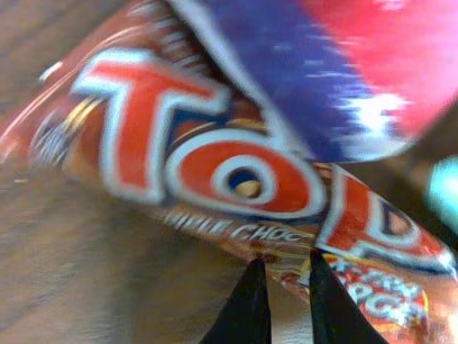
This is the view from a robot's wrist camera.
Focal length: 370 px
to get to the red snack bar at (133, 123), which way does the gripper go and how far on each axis It's 3.3 centimetres to the left, 4.4 centimetres up and 0.6 centimetres forward.
